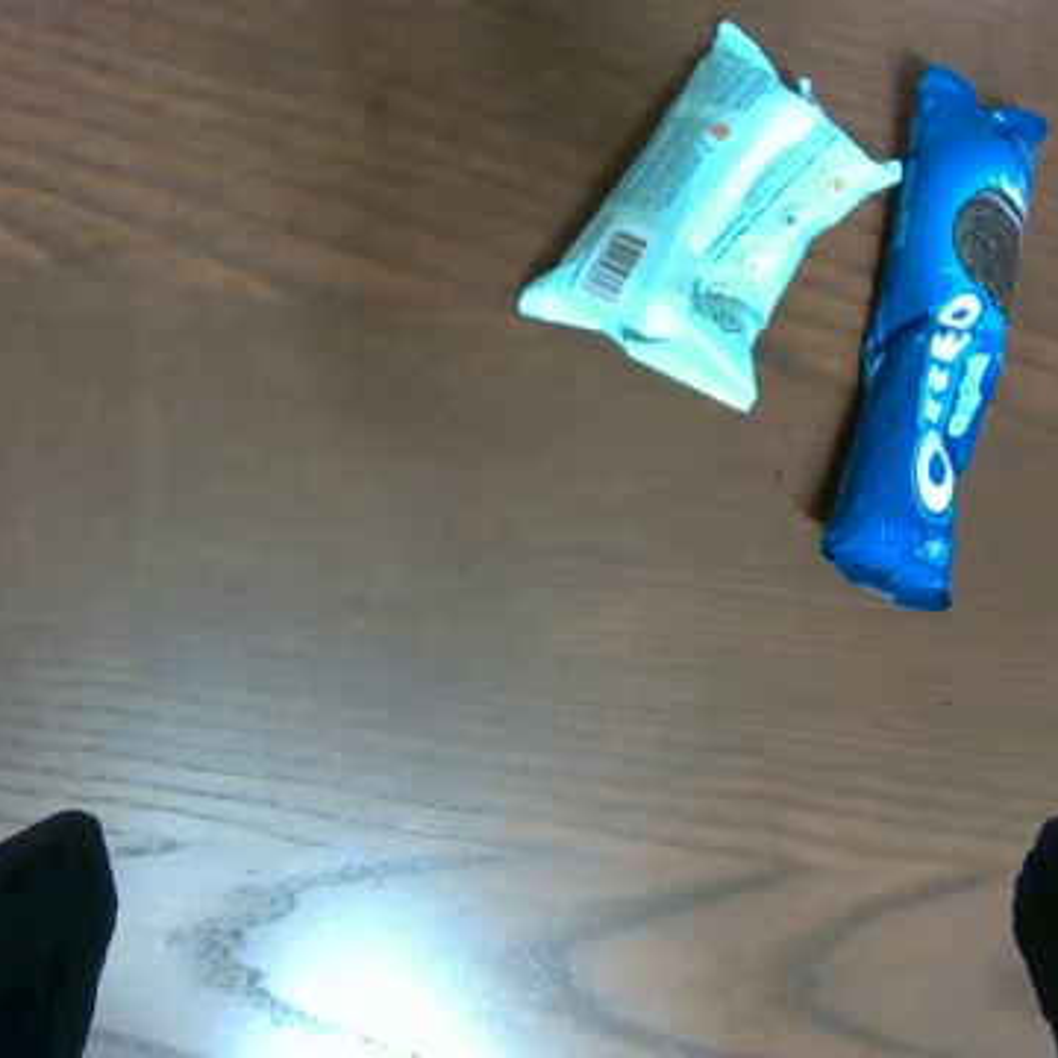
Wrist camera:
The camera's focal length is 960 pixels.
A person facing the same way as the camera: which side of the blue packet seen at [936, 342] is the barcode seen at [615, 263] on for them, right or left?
Left.
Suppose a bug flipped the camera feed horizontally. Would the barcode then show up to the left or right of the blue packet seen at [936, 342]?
Right.
